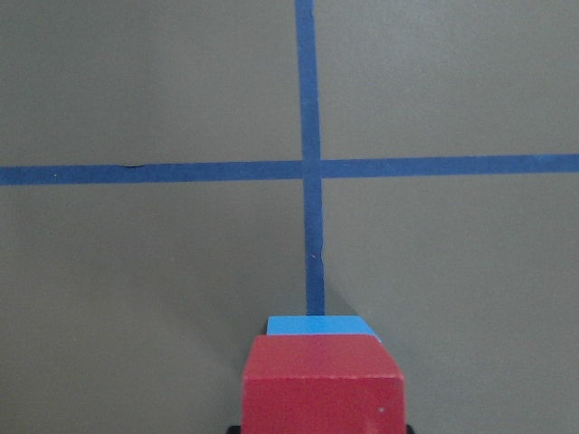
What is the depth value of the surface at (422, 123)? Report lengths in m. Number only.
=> 0.228
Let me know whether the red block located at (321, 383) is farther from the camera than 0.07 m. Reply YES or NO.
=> YES.
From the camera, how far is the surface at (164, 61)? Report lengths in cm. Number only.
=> 22.6
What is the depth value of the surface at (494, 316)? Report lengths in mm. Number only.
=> 228
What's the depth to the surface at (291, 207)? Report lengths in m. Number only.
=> 0.227
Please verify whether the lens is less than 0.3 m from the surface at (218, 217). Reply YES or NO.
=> YES.
